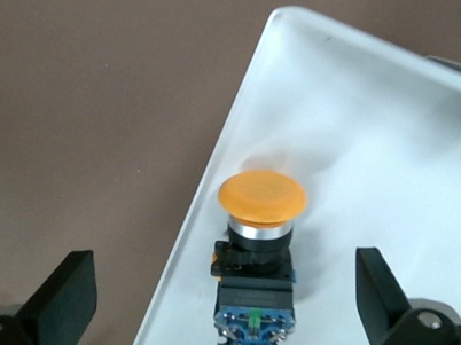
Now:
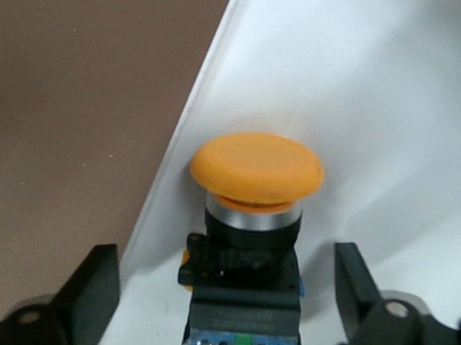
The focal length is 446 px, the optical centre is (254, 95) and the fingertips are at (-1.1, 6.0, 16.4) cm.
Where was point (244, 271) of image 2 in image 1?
[254, 266]
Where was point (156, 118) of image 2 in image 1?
[176, 138]
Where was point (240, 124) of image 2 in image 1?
[250, 165]
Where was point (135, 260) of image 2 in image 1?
[178, 259]
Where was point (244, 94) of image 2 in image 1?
[253, 145]
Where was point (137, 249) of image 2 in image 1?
[179, 252]
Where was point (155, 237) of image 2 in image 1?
[193, 243]
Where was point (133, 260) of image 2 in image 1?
[176, 259]
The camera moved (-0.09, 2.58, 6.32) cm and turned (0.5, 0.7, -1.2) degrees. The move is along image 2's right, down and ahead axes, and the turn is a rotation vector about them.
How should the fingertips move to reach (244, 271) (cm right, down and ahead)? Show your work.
Match in image 1: (254, 266)
Lens distortion: small
Corrected for the turn = (254, 266) rotated by (-0.5, -0.7, 1.2) degrees = (245, 270)
Shift in x = 245 − 244 = 1 px, too small to triangulate
Estimated depth ≈ 13.0 cm
Right of the camera = (x − centre x) × depth ÷ focal length = (244 − 254) × 13.0 ÷ 446 = -0.3 cm
Down from the camera = (y − centre y) × depth ÷ focal length = (271 − 95) × 13.0 ÷ 446 = 5.1 cm
From the fingertips = (right, down, depth) − fingertips = (-0.3, 5.1, 13.0) − (-1.1, 6.0, 16.4) = (0.8, -0.9, -3.4) cm
Between the fingers? maybe
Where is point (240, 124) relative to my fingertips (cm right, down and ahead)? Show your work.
Match in image 1: (250, 165)
Lens distortion: small
Corrected for the turn = (250, 165) rotated by (-0.5, -0.7, 1.2) degrees = (243, 169)
Shift in y = 169 − 124 = 45 px
Pixels from centre = 169 − 95 = 74 px
Depth = (focal length × move down − pixels from centre × move ahead) ÷ shift = (446 × 2.58 − 74 × 6.32) ÷ 45 = (1150.68 − 467.68) ÷ 45 = 683 ÷ 45 = 15.2 cm
Right of the camera = (x − centre x) × depth ÷ focal length = (240 − 254) × 15.2 ÷ 446 = -0.5 cm
Down from the camera = (y − centre y) × depth ÷ focal length = (124 − 95) × 15.2 ÷ 446 = 1.0 cm
From the fingertips = (right, down, depth) − fingertips = (-0.5, 1.0, 15.2) − (-1.1, 6.0, 16.4) = (0.6, -5.0, -1.2) cm
Between the fingers? no
